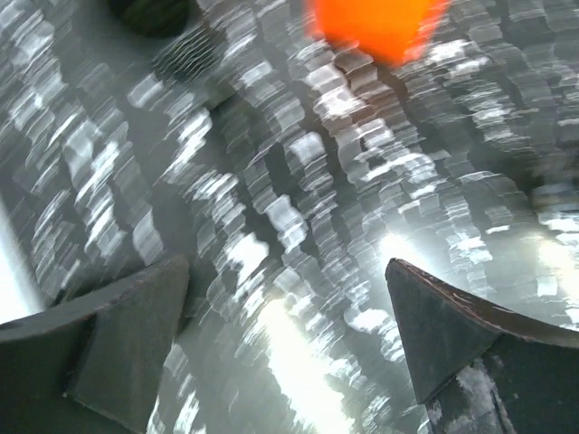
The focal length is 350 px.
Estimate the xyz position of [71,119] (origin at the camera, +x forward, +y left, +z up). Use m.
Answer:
(0.400, 0.252, 0.115)

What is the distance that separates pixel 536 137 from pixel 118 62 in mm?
464

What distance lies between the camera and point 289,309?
361 millimetres

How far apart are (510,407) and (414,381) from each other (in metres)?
0.052

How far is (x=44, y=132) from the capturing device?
0.401 m

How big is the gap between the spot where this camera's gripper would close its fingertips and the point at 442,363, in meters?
0.072

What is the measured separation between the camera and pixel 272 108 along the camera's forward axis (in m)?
0.384

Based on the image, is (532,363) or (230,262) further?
(230,262)

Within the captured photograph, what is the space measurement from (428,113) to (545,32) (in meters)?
0.151

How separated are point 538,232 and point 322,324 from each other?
23.6 centimetres

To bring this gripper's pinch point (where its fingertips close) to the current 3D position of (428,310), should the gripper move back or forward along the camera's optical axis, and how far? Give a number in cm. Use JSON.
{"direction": "back", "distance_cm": 4.3}

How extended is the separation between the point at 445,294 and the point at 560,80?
39.0cm

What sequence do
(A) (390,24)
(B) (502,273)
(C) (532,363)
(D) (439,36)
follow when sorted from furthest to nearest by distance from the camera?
1. (D) (439,36)
2. (B) (502,273)
3. (A) (390,24)
4. (C) (532,363)

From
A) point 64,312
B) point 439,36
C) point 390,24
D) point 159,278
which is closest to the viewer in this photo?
point 64,312

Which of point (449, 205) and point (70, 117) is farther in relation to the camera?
point (70, 117)

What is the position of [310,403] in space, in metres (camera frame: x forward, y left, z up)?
(0.351, -0.020, -0.184)

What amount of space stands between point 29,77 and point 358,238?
0.422 meters

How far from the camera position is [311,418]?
1.147ft

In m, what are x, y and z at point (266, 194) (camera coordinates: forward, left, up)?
(0.375, 0.026, 0.027)

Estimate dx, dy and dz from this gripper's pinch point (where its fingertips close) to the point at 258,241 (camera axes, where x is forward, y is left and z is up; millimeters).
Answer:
(221, 32, -3)

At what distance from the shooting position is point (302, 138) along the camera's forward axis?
0.378m

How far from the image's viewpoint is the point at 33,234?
39.0cm

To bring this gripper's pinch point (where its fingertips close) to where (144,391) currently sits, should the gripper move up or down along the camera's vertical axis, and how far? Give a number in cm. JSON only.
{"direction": "down", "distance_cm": 3.4}

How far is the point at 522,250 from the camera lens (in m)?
0.351

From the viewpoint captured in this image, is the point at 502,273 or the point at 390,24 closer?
the point at 390,24

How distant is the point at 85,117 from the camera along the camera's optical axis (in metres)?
0.399

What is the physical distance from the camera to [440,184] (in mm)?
363
